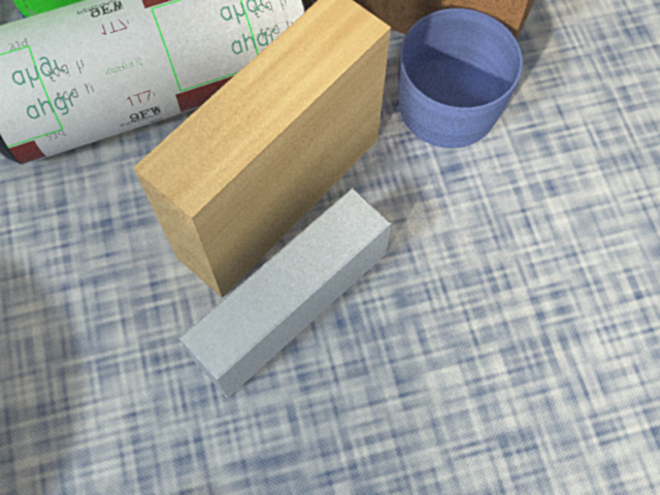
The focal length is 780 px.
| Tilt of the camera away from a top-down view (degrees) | 23° |
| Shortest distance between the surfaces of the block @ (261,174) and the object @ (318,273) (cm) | 1.1 cm |
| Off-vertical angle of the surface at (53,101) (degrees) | 39° |
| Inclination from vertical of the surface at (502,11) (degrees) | 0° |
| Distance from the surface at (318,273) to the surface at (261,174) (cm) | 4.3 cm |
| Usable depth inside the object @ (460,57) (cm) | 3.0 cm |
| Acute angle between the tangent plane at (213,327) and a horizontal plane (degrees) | 0° |
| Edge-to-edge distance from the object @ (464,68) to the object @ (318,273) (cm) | 4.7 cm |
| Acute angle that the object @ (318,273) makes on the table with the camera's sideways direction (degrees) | 44° |
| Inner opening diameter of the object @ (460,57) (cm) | 4.7 cm |
